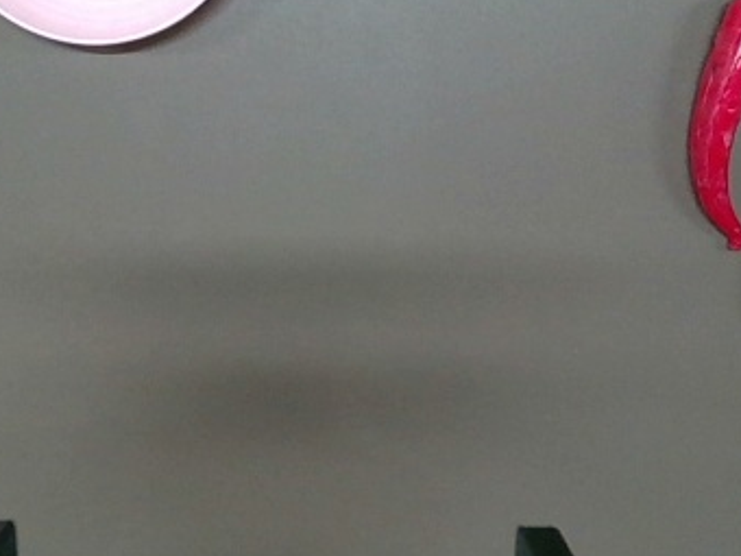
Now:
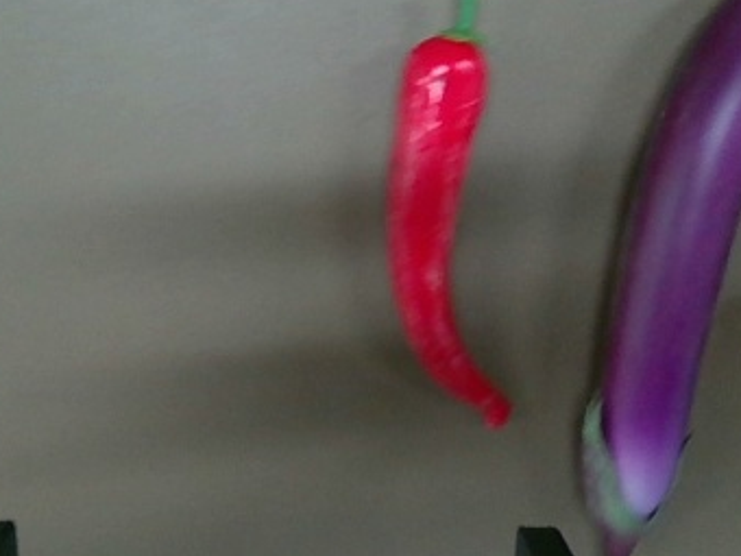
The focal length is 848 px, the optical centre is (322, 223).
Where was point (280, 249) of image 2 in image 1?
[622, 112]
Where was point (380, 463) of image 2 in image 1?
[656, 263]
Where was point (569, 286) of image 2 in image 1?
out of view
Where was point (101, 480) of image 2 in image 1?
[477, 246]
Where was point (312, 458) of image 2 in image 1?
[613, 253]
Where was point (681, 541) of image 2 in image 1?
out of view
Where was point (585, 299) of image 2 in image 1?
out of view
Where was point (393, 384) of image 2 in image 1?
[674, 212]
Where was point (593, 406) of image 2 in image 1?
out of view
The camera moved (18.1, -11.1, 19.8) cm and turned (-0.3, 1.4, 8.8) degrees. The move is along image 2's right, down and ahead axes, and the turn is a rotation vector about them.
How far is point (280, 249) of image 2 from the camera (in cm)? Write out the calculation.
In image 1: (622, 112)
Lens distortion: small
With the camera's turn undone = (622, 112) rotated by (0.3, -1.4, -8.8) degrees = (579, 66)
Parallax in x = 579 - 280 = 299 px
Pixels from centre = 579 - 322 = 257 px
Depth = (focal length · move right - pixels from centre · move ahead) / parallax = (848 · 18.1 - 257 · 19.8) / 299 = (15348.8 - 5088.6) / 299 = 10260.2 / 299 = 34.3 cm
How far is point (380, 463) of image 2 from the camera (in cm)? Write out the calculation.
In image 1: (656, 263)
Lens distortion: small
With the camera's turn undone = (656, 263) rotated by (0.3, -1.4, -8.8) degrees = (634, 209)
Parallax in x = 634 - 380 = 254 px
Pixels from centre = 634 - 322 = 312 px
Depth = (focal length · move right - pixels from centre · move ahead) / parallax = (848 · 18.1 - 312 · 19.8) / 254 = (15348.8 - 6177.6) / 254 = 9171.2 / 254 = 36.1 cm
